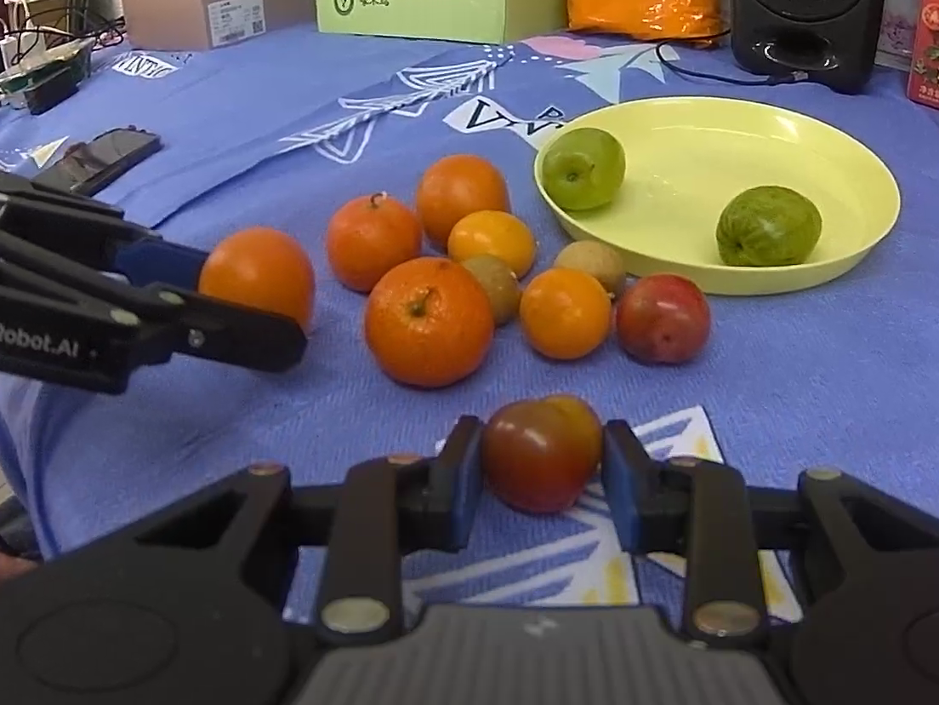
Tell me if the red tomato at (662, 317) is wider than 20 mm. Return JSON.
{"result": true}
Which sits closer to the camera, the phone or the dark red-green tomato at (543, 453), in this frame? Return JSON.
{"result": "dark red-green tomato"}
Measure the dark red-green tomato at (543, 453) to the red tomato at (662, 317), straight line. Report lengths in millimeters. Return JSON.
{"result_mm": 89}
